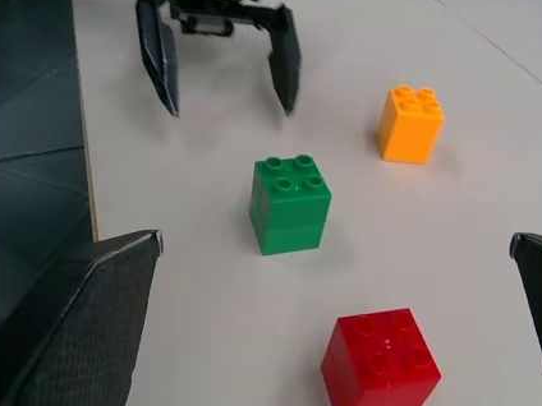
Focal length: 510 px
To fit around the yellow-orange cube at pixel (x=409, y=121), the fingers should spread 40 millimeters.
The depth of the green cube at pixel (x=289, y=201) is 237 millimeters.
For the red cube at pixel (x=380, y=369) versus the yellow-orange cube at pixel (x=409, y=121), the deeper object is the yellow-orange cube.
